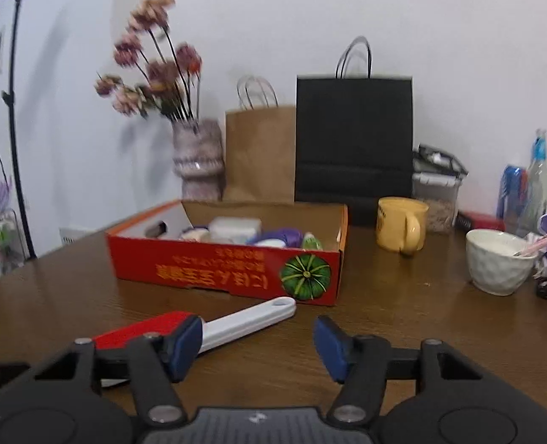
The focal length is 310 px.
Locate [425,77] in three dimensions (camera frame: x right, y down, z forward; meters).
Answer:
(0.362, -0.347, 0.627)

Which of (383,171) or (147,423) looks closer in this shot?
(147,423)

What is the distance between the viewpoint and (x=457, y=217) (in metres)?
0.649

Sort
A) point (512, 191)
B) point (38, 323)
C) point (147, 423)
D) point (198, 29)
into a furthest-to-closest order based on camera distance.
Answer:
1. point (198, 29)
2. point (512, 191)
3. point (38, 323)
4. point (147, 423)

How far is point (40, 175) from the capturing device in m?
1.254

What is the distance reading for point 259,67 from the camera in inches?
30.10

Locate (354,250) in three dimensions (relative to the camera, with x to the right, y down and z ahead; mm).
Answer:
(141, 49, 532)

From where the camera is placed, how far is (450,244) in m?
0.550

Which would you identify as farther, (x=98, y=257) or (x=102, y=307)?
(x=98, y=257)

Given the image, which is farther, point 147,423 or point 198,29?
point 198,29

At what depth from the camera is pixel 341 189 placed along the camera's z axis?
0.666 m

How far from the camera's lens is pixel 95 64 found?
3.118 feet

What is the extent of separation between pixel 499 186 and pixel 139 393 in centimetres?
82.7

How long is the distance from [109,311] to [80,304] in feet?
0.181

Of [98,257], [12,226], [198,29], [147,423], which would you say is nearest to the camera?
[147,423]

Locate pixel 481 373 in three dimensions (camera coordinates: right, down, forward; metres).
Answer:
(0.058, 0.040, 0.065)

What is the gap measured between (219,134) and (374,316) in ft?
2.093

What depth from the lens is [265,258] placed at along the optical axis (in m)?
0.359

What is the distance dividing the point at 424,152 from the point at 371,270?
1.064 feet

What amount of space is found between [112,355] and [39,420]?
4.3cm

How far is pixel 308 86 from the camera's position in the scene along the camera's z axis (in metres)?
0.639

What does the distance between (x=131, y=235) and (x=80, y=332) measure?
19.6 centimetres

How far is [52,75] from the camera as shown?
1.055 metres
